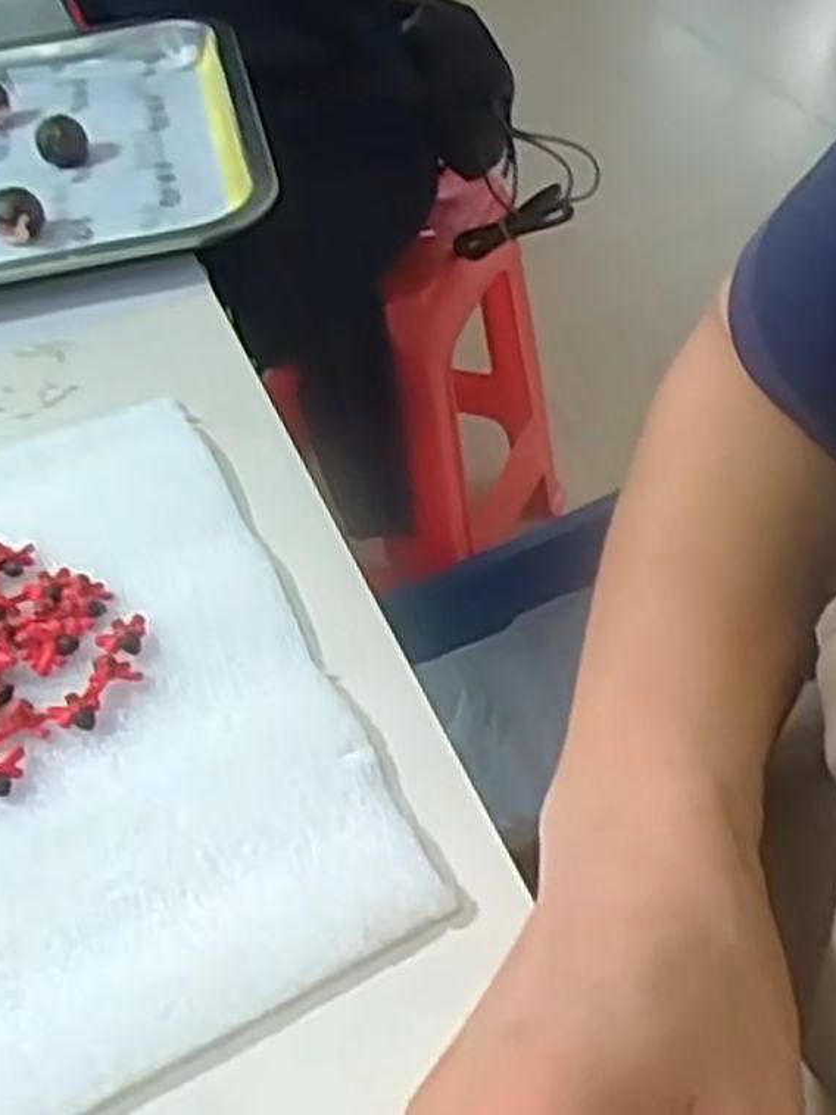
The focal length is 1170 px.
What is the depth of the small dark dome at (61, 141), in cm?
59.0
